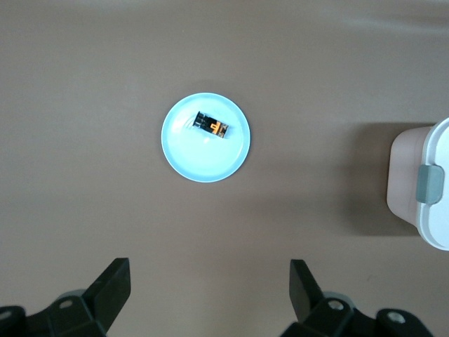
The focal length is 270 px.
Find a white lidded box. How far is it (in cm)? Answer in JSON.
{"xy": [427, 186], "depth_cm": 45.1}
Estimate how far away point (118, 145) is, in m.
0.58
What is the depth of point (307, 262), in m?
0.63
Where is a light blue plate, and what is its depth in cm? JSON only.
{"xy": [203, 158], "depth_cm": 58.5}
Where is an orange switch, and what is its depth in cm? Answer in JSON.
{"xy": [211, 126], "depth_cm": 54.4}
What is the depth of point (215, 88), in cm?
57.3
